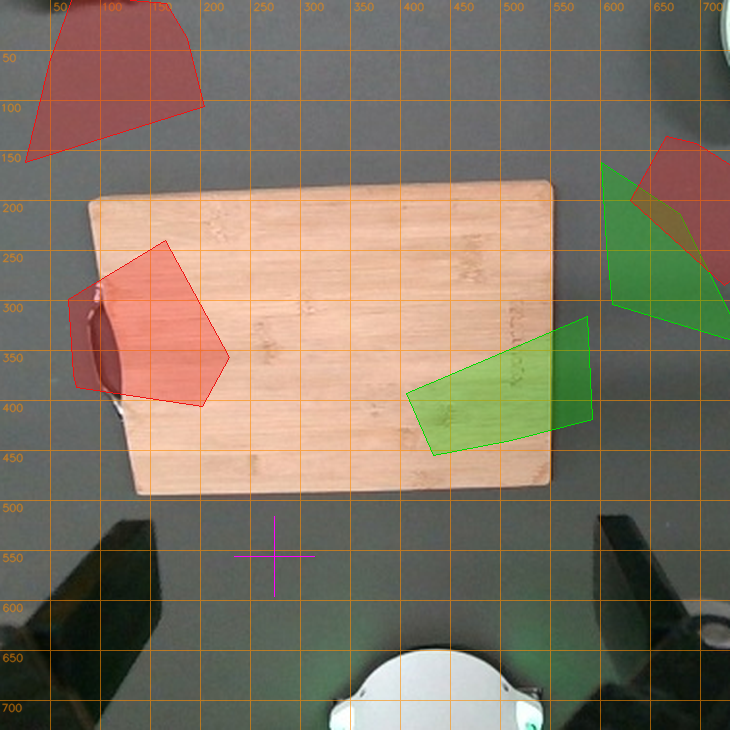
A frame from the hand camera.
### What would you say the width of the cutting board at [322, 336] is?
12.8 inches

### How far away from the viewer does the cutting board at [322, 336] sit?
21.8 inches

